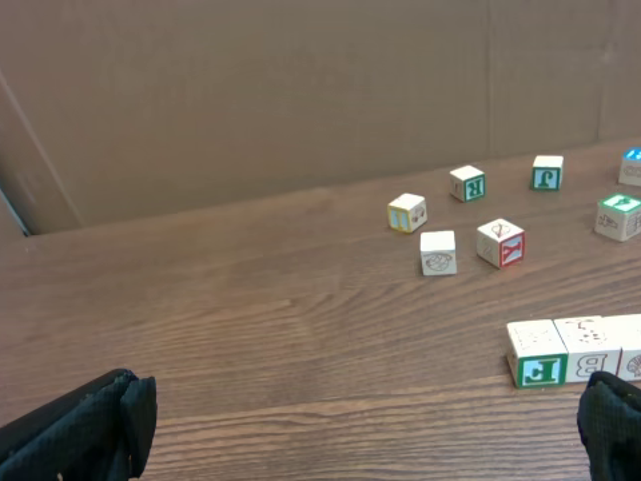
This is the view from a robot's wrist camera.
Relative to where the hand is now, is the pale cube at pixel (436, 241) left or right?
=> right
the depth at the pale cube at pixel (436, 241), in cm?
=> 39.3
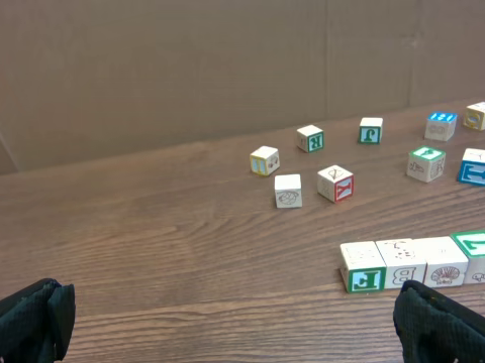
Relative to where the hand is now, is the pale cube at pixel (405, 262) left or right?
=> right
the depth at the pale cube at pixel (405, 262), in cm?
=> 26.1
